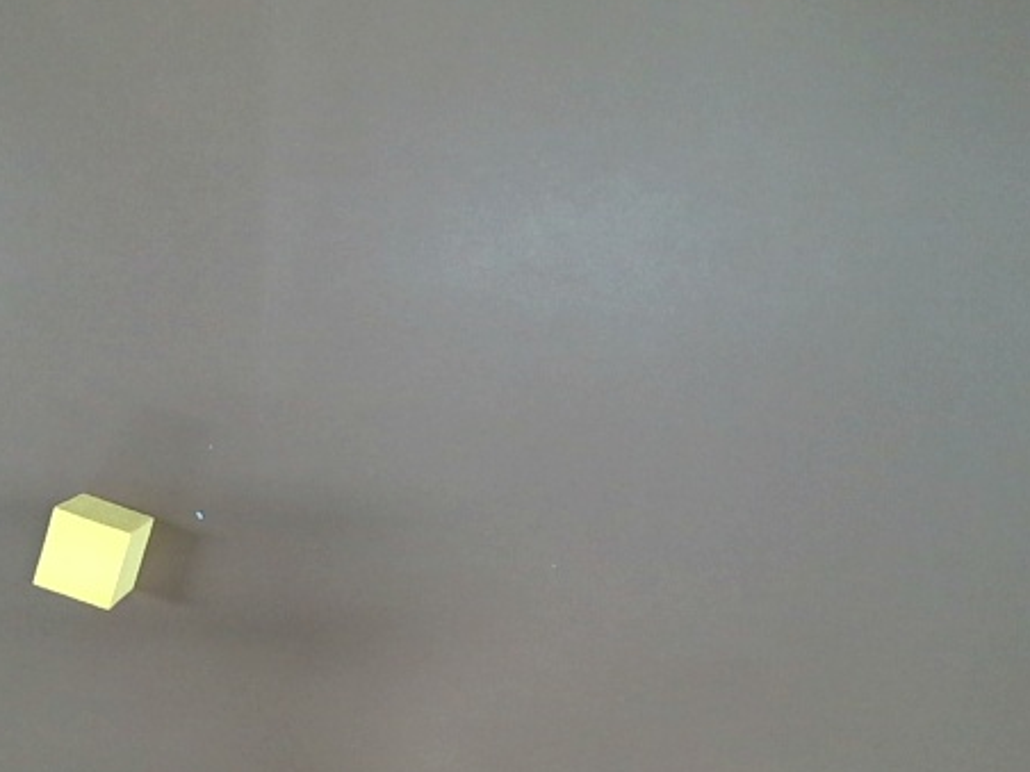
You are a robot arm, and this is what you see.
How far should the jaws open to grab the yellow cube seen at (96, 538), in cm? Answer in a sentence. The physical width of the yellow cube seen at (96, 538) comes out to 7.2 centimeters.
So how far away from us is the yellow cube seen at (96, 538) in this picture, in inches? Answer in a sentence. The yellow cube seen at (96, 538) lies at roughly 25.2 inches from the camera.
